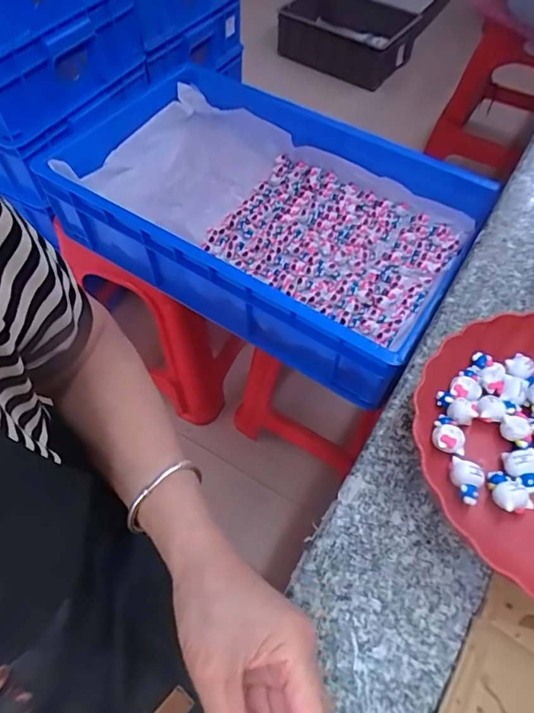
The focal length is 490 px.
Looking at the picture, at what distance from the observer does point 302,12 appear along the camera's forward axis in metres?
2.372

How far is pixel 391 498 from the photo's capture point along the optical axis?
0.387m

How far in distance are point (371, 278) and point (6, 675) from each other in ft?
2.193

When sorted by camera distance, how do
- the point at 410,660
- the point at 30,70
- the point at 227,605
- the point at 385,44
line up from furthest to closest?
1. the point at 385,44
2. the point at 30,70
3. the point at 410,660
4. the point at 227,605

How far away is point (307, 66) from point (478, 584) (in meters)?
2.743

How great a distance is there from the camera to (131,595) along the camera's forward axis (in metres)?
0.394

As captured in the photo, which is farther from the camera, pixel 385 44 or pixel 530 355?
pixel 385 44

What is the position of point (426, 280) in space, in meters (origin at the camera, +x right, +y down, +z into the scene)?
(0.254, -0.121, 0.773)

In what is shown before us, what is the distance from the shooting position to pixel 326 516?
0.381 meters

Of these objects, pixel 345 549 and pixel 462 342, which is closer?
pixel 345 549

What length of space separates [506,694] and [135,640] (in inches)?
10.90

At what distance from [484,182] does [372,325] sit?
29.3 cm

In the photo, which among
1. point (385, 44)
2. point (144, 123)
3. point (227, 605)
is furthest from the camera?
point (385, 44)

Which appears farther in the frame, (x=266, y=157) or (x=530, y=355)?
(x=266, y=157)

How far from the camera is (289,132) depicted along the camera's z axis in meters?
0.939

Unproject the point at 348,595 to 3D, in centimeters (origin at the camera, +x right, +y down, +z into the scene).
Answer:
(5.9, 17.1, 34.8)

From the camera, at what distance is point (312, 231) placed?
0.844m

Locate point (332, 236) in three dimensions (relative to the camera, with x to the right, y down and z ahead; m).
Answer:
(0.113, -0.207, 0.839)

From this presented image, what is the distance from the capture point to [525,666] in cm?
32.1

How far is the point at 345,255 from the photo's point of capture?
81.5 centimetres

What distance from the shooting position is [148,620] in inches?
15.79

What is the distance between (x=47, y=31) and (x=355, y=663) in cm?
105.3

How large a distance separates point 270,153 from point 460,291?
0.597 meters
